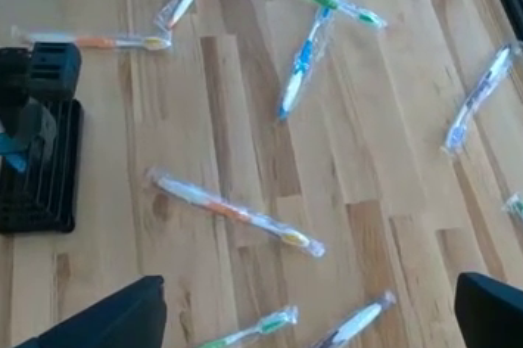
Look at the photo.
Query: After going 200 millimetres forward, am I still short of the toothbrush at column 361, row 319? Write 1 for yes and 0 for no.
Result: 1
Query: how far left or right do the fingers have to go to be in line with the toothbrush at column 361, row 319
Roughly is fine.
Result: Right 3 inches.
